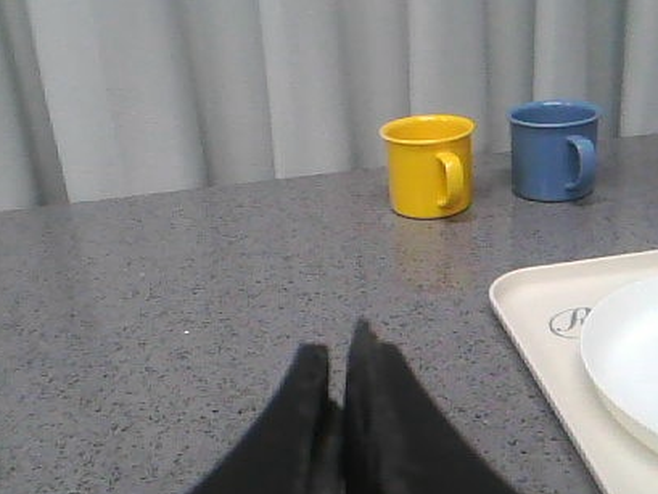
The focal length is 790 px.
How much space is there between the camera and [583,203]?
638 mm

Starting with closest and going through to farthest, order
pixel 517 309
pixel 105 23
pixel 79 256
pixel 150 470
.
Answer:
pixel 150 470
pixel 517 309
pixel 79 256
pixel 105 23

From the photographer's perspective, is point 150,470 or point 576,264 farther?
point 576,264

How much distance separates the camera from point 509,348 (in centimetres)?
44.9

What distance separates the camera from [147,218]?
0.710m

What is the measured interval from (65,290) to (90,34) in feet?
0.810

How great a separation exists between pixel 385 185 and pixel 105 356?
323 mm

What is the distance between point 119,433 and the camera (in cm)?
41.5

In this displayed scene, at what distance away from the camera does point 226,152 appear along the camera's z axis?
2.538ft

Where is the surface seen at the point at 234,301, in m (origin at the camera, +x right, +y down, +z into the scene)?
(-0.064, 0.037, 0.540)

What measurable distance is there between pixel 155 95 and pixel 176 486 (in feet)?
1.458

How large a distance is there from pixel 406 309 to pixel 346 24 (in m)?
0.337

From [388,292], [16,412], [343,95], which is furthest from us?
[343,95]

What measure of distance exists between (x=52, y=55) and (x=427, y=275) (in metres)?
0.396

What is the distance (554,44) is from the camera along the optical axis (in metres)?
0.730

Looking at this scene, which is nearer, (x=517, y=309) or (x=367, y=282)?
(x=517, y=309)

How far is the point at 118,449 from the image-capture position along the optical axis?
40.2cm

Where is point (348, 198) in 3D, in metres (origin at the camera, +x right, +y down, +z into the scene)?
(0.017, -0.043, 0.702)

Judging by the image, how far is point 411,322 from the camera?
48.8 centimetres

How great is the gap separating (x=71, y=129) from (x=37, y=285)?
7.60 inches

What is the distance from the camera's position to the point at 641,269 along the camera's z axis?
51.1cm

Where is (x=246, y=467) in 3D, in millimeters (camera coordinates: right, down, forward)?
(-8, 22, 79)
